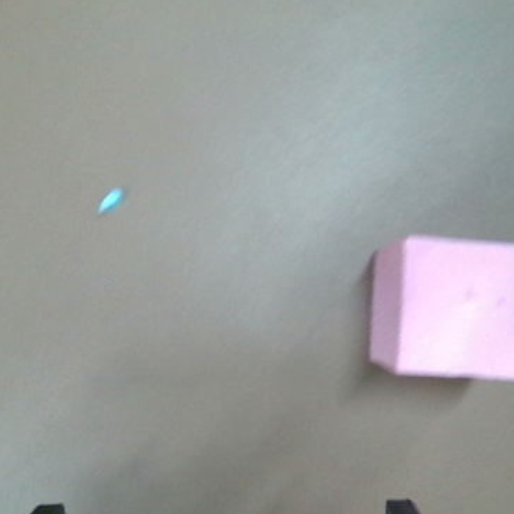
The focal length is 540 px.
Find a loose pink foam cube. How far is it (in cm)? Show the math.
Location: (455, 307)
Edges: (450, 378), (457, 239)
Size in pixels = sqrt((457 - 450)^2 + (378 - 239)^2) = 139 px
Physical size ≈ 6.2 cm
Distance from the camera = focal length * physical size / size in pixels = 540 * 6.2 / 139 = 24.1 cm
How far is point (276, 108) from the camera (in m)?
0.289
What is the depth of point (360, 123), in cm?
29.0
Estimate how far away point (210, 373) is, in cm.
29.2
